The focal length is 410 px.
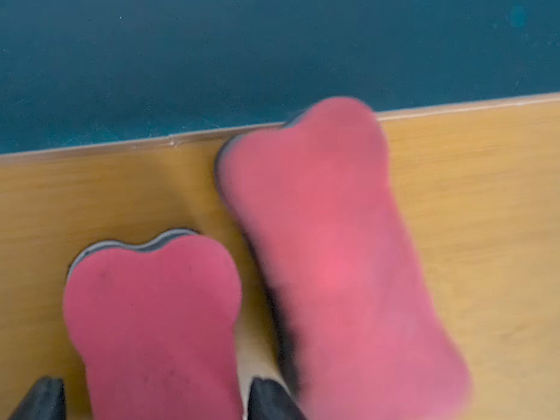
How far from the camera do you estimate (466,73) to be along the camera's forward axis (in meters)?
0.314

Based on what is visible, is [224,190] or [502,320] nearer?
[224,190]

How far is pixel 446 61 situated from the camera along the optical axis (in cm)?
30.8

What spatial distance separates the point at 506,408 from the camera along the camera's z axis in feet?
0.510

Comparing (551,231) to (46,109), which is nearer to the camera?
(551,231)

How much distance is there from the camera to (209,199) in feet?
0.360

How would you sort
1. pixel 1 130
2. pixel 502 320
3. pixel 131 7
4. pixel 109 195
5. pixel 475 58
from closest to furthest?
pixel 109 195
pixel 502 320
pixel 1 130
pixel 131 7
pixel 475 58

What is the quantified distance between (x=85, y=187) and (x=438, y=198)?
0.107 m

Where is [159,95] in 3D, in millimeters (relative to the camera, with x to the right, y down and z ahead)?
(-72, -65, 233)

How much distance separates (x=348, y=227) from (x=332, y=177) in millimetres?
13

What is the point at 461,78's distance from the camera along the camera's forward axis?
1.026 ft

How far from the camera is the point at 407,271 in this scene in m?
0.126

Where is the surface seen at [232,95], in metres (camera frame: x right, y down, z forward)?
(-0.030, -0.067, 0.251)

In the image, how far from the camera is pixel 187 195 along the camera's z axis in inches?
4.20

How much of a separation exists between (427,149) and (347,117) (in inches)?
1.53

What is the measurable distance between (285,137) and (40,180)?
0.063 meters

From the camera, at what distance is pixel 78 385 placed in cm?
9.0

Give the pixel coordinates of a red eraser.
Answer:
(154, 324)
